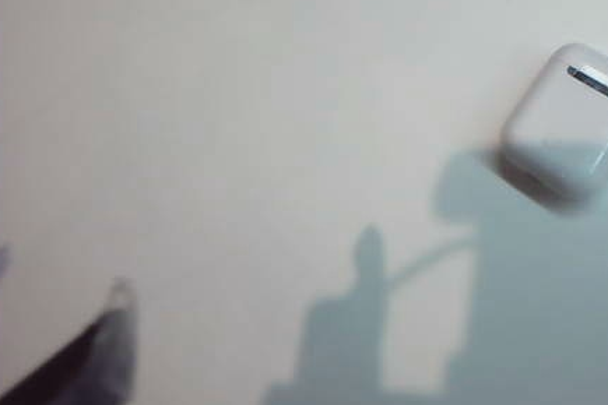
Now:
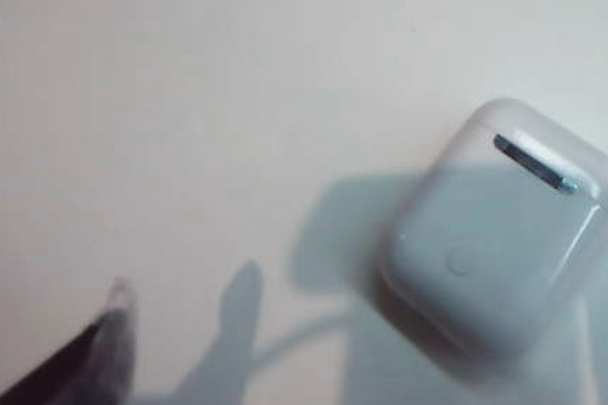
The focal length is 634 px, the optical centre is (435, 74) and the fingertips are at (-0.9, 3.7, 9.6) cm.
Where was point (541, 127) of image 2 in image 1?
[597, 60]
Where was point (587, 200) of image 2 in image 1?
out of view
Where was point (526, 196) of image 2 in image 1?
[588, 101]
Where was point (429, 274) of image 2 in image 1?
[532, 149]
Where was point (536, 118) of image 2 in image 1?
[593, 54]
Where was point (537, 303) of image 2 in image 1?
[599, 161]
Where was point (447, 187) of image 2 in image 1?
[540, 100]
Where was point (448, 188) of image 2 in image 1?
[540, 101]
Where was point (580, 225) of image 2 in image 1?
out of view
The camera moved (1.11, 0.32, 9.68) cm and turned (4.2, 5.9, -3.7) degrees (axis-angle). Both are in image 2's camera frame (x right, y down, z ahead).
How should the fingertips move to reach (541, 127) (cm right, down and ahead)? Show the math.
Match in image 1: (597, 60)
Lens distortion: small
With the camera's turn undone = (597, 60) rotated by (-4.2, -5.9, 3.7) degrees = (528, 115)
Disparity in x = 528 - 541 = -13 px
Pixels from centre = 528 - 435 = 93 px
Depth = (focal length * move right - pixels from centre * move ahead) / disparity = (634 * 1.11 - 93 * 9.68) / (-13) = (703.74 - 900.24) / (-13) = -196.5 / (-13) = 15.1 cm
Right of the camera = (x - centre x) * depth / focal length = (541 - 435) * 15.1 / 634 = 2.5 cm
Down from the camera = (y - centre y) * depth / focal length = (127 - 74) * 15.1 / 634 = 1.3 cm
Offset = (right, down, depth) - fingertips = (2.5, 1.3, 15.1) - (-0.9, 3.7, 9.6) = (3.4, -2.4, 5.5) cm
Between the fingers? no
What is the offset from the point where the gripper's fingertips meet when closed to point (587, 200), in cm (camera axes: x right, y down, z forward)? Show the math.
Match in image 1: out of view, so can't triangulate
Depth: about 14.1 cm
Right of the camera = (x - centre x) * depth / focal length = (587 - 435) * 14.1 / 634 = 3.4 cm
Down from the camera = (y - centre y) * depth / focal length = (200 - 74) * 14.1 / 634 = 2.8 cm
Offset = (right, down, depth) - fingertips = (3.4, 2.8, 14.1) - (-0.9, 3.7, 9.6) = (4.3, -0.9, 4.5) cm
Between the fingers? no
